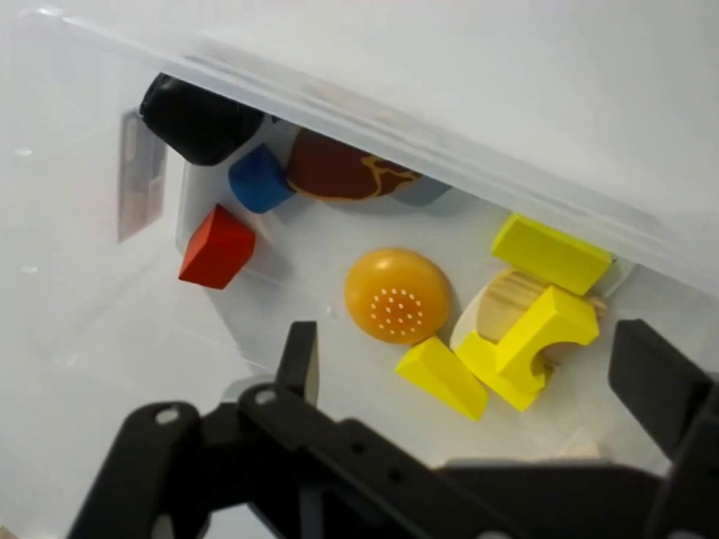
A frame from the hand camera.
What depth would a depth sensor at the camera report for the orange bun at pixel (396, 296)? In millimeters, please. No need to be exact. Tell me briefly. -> 351 mm, roughly.
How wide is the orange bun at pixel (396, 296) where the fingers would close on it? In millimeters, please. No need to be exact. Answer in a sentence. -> My estimate is 72 mm.
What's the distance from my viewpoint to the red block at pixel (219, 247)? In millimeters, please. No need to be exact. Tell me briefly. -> Maybe 341 mm.
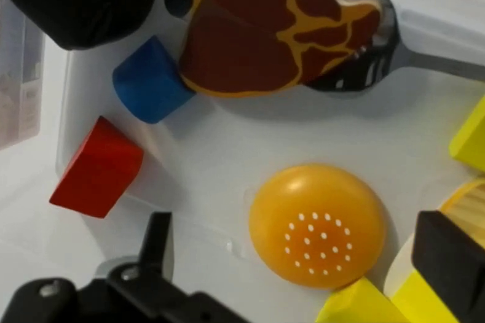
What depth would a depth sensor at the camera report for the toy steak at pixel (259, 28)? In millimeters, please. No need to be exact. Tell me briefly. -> 188 mm, roughly.
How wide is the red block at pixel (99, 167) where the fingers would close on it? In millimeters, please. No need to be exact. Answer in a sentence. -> My estimate is 34 mm.
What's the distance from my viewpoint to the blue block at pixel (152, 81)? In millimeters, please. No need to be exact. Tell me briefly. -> Maybe 219 mm.
